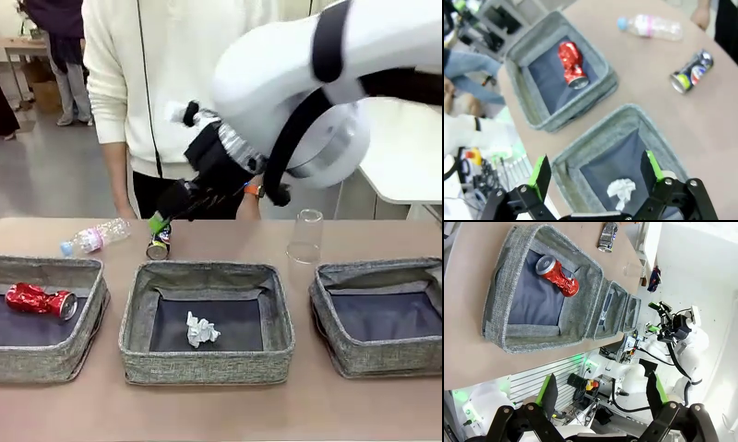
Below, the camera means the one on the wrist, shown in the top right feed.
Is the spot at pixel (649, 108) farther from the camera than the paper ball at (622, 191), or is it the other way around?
The spot at pixel (649, 108)
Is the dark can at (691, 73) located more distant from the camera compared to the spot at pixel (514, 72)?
Nope
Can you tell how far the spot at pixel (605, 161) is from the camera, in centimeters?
35.9 centimeters
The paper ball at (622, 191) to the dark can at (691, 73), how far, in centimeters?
28.2 centimeters
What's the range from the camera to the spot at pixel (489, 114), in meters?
1.811 meters
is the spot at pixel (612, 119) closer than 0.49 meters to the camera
Yep
